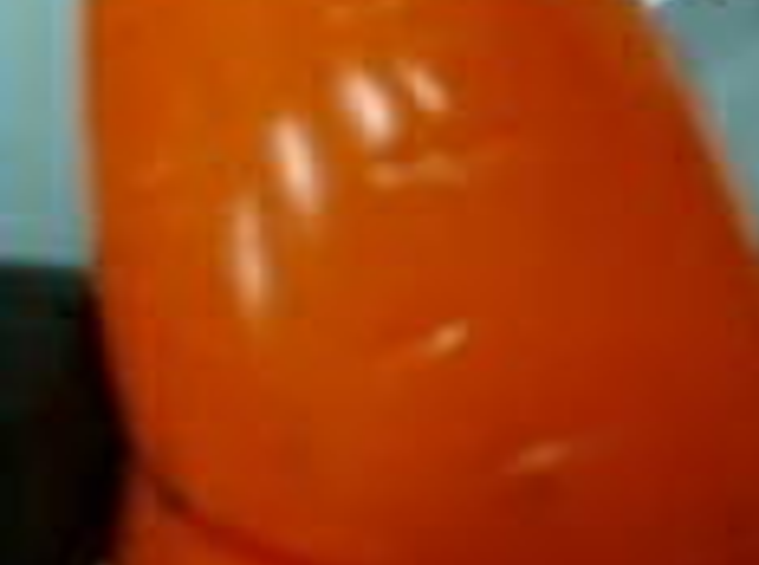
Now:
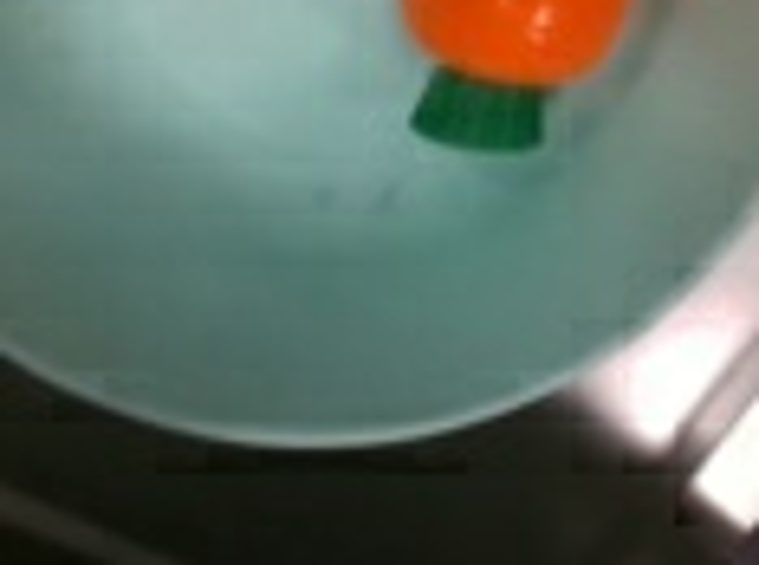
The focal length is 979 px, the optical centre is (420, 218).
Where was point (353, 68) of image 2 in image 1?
out of view
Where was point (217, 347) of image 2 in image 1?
out of view
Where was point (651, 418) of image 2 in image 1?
out of view
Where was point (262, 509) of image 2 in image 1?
out of view
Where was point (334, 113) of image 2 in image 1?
out of view
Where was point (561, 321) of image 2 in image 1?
out of view
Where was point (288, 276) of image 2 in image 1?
out of view
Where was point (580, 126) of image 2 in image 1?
out of view
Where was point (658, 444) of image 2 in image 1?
out of view
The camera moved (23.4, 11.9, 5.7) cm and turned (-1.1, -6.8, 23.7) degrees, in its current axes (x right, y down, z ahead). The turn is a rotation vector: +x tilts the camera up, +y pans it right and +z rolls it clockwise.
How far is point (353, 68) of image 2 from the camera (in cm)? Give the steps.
Same point in image 1: out of view, so can't triangulate
Depth ≈ 16.6 cm
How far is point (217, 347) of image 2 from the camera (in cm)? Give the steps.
Same point in image 1: out of view, so can't triangulate
Depth ≈ 14.9 cm
